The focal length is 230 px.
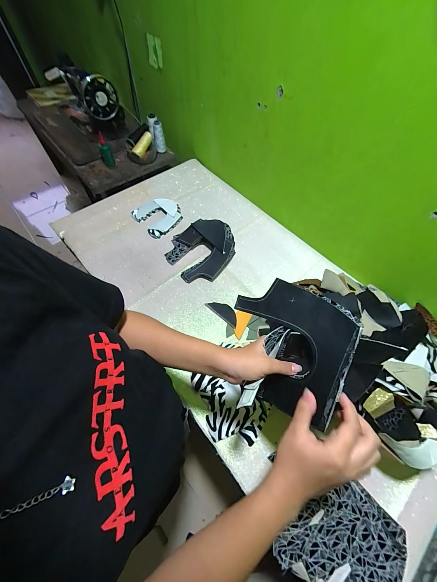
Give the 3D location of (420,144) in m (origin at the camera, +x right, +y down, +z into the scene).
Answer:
(0.386, -0.280, 0.438)

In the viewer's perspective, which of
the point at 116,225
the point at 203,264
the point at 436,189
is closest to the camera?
the point at 436,189

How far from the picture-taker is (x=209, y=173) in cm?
93.8

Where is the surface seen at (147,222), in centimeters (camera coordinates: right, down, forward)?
(-24.5, -23.7, 79.2)

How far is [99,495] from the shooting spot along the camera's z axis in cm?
17.2

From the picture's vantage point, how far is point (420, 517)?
426 mm

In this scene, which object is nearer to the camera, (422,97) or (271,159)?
(422,97)

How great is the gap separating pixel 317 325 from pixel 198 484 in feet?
3.49

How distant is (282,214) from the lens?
81.0 centimetres

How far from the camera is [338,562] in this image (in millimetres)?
397

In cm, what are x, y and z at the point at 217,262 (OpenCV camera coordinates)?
(-0.4, -8.6, 68.2)

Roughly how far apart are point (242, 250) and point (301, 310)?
48.3 centimetres

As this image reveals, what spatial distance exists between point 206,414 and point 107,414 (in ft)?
1.18

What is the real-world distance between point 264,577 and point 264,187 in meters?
1.50

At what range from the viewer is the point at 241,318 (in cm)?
62.6

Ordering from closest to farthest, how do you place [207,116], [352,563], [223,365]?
[223,365] < [352,563] < [207,116]

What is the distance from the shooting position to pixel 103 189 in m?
0.88

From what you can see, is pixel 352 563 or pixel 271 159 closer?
pixel 352 563

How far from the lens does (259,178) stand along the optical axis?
32.12 inches

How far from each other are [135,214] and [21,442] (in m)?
0.76

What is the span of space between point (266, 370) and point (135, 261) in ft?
1.81

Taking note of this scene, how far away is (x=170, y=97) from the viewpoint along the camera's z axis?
0.90 metres

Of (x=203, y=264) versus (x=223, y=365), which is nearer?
(x=223, y=365)
